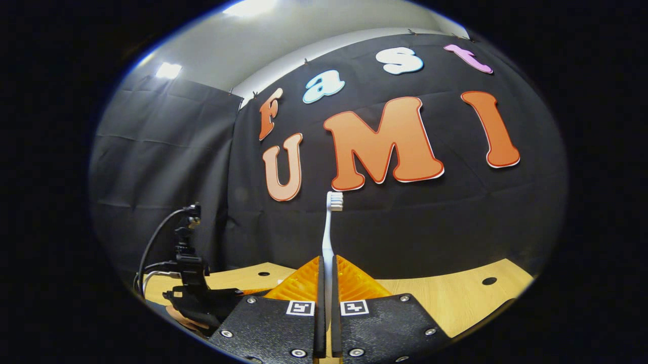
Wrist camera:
What distance separates pixel <192, 155> from the camera? Measure in centimetres.

~73.7 cm

Depth to pixel <327, 250>, please. Measure in centimetres.

~14.4 cm

Nearer to camera: pixel <243, 284>, or pixel <233, 146>?

Pixel <243, 284>

Which is nearer to the camera, would you say: pixel <199, 114> or pixel <429, 223>?

Pixel <429, 223>

Find the distance between pixel <240, 241> and the camera. Measure in centimetres.

~84.9 cm

Pixel <240, 241> is how far from pixel <327, 250>? Measure in centimetres.

~93.5 cm

how far away is pixel <429, 223> from pixel <192, 155>
Measure in centimetres.

~122.2 cm

